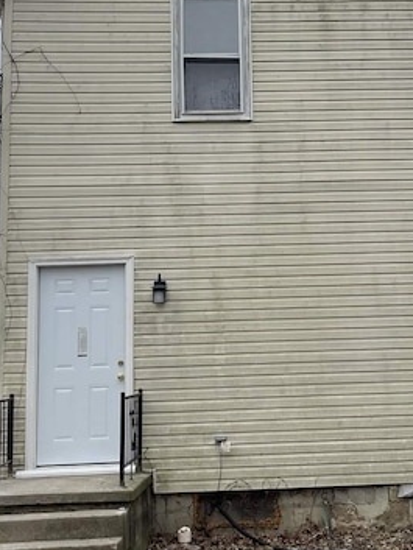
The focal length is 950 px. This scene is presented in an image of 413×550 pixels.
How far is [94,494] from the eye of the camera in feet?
27.1

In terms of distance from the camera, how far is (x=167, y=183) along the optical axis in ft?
31.1

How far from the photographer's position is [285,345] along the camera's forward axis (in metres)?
9.31

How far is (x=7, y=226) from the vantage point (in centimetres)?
948

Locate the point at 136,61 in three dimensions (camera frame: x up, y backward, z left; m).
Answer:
(2.16, -9.56, 0.71)

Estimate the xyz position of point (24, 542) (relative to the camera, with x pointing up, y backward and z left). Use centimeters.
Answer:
(-211, -804, 143)

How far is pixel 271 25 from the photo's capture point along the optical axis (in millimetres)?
9535

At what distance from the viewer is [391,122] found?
9416 millimetres

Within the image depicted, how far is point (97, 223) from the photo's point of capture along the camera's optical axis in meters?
9.47

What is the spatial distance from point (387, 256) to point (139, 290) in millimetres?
2458

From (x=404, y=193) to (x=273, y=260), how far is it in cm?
148

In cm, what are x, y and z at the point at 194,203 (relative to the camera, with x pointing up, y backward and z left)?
(71, -945, 12)

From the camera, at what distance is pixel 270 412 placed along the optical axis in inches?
366

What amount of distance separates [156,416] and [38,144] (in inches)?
114

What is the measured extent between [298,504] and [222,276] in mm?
2300

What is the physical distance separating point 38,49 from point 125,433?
389cm

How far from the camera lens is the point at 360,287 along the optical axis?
30.6 ft

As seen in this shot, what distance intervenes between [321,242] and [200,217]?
1228 millimetres
